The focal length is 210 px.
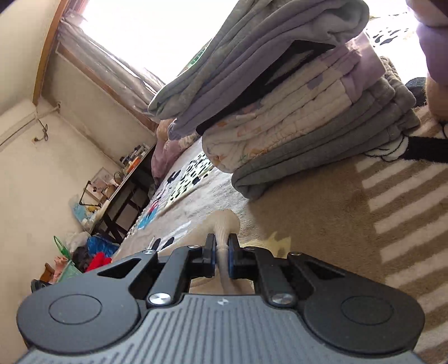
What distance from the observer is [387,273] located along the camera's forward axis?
3.68 inches

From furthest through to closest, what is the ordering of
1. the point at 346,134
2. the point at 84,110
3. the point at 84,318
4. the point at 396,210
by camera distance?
the point at 84,110
the point at 346,134
the point at 396,210
the point at 84,318

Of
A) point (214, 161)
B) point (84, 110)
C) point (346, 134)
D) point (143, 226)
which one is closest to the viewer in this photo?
point (346, 134)

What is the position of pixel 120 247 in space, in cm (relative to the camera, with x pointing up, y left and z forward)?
(-28.9, 50.4, 92.8)

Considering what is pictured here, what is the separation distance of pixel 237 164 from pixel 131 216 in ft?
6.831

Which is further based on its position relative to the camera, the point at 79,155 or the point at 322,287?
the point at 79,155

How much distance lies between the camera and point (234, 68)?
179mm

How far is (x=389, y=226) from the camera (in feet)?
0.365

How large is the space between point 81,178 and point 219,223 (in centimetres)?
220.9

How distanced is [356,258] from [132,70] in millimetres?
1776

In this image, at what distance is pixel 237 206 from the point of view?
0.305 meters

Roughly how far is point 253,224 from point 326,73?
186 millimetres

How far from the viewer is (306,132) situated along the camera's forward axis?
0.193m

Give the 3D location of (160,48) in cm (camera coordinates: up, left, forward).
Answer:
(106.3, 45.9, 127.8)

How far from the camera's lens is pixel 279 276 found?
0.229 feet

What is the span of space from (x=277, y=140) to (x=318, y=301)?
0.193m

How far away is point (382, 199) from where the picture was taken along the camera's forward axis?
5.10 inches

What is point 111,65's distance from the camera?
1314 millimetres

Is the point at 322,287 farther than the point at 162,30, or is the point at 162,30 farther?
the point at 162,30

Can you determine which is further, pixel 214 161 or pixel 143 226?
pixel 143 226

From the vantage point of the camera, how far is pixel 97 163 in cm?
201.8

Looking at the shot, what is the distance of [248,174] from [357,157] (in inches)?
5.33

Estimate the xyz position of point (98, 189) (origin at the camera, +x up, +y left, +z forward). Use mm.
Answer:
(-5, 1213, 1823)
